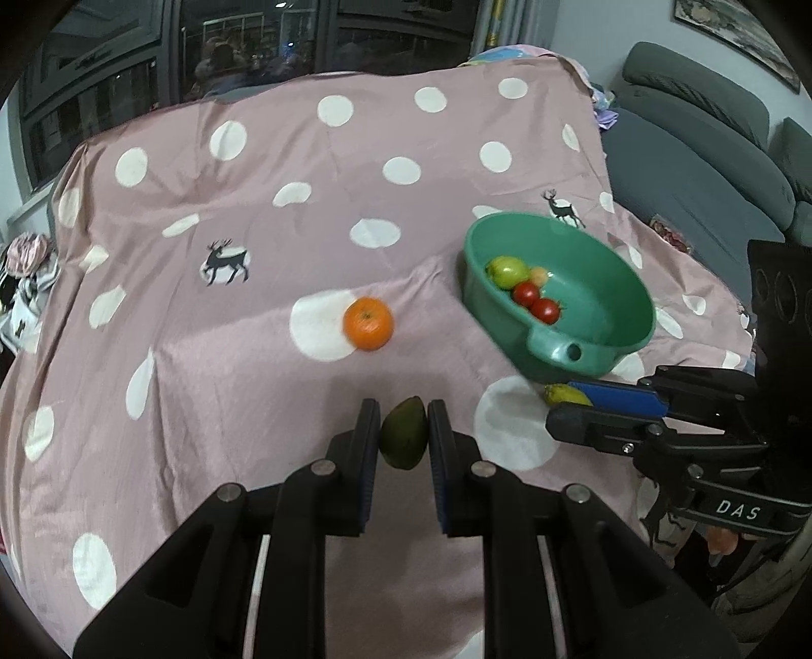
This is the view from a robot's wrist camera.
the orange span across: 4.3cm.
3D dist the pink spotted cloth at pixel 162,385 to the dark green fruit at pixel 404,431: 21.9cm.
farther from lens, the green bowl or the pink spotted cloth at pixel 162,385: The green bowl.
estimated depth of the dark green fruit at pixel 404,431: 10.8cm.
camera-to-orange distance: 25.4cm.
